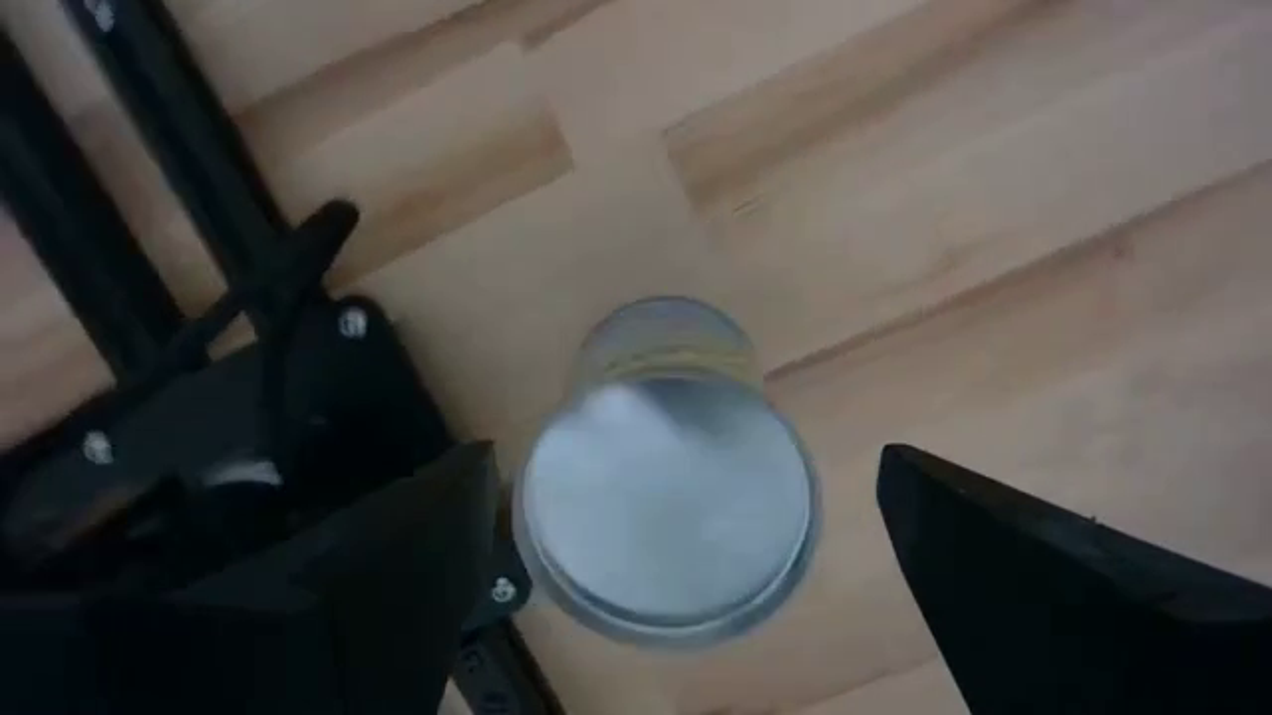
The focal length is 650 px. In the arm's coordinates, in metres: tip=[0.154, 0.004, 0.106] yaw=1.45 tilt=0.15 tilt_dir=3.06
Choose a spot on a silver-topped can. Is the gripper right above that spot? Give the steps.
Silver-topped can: at (666, 495)
Going straight down, the gripper lands at: (690, 431)
Error right in the picture ≈ -0.005 m
Error up in the picture ≈ -0.015 m
Picture right, in the arm's axes = (cos(yaw), sin(yaw)) = (cos(1.45), sin(1.45)) = (0.121, 0.993)
Picture up, in the arm's axes = (-sin(yaw), cos(yaw)) = (-0.993, 0.121)
Move = error right × picture right + error up × picture up = -0.005 × (0.121, 0.993) + (-0.015) × (-0.993, 0.121) = (0.014, -0.007) m
New position = tip + move = (0.154, 0.004) + (0.014, -0.007) = (0.168, -0.003) m
Length of the move = √(0.014² + (-0.007)²) = 0.016 m
Lined up (within 0.02 m)? 0.016 < 0.02, so yes
